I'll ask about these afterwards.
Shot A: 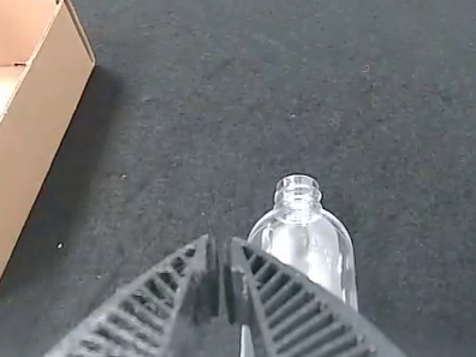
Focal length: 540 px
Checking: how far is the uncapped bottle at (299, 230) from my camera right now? The camera is 20.8 centimetres from the uncapped bottle at (299, 230).
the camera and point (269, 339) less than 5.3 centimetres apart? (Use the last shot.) no
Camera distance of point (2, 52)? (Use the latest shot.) I'd say 32.2 centimetres.
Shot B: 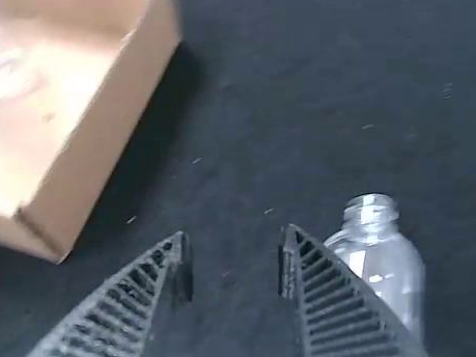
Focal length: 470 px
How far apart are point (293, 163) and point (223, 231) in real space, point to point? It comes to 5.3 centimetres.
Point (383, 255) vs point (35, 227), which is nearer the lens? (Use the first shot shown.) Point (383, 255) is nearer the lens.
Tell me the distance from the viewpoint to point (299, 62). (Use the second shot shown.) 28.7 centimetres.
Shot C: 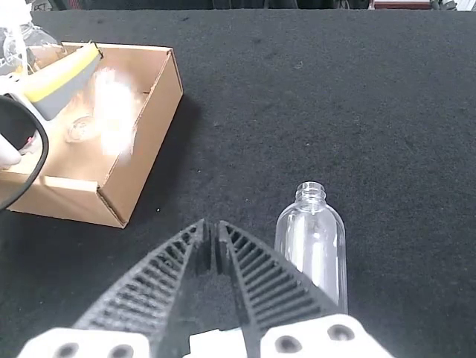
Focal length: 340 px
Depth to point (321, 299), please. About 9.2 centimetres.
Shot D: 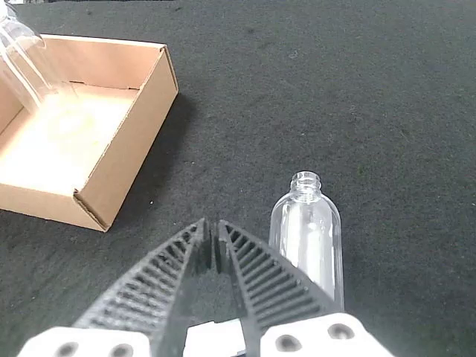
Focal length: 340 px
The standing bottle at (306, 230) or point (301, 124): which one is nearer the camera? the standing bottle at (306, 230)
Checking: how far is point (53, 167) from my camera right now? Around 28.1 centimetres.
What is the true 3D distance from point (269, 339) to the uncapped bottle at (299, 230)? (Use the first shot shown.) Best guess: 10.9 centimetres.
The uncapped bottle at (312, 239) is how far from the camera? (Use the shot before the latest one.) Maybe 18.9 centimetres.
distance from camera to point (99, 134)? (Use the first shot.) It's about 29.7 centimetres away.
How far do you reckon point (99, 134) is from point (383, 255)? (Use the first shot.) About 16.3 centimetres, straight-line.
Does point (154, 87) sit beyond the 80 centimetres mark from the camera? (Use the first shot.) no
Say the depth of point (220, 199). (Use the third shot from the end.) I'd say 24.3 centimetres.
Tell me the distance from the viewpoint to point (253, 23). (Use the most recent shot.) It's 36.4 centimetres away.
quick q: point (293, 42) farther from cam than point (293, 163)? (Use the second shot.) yes
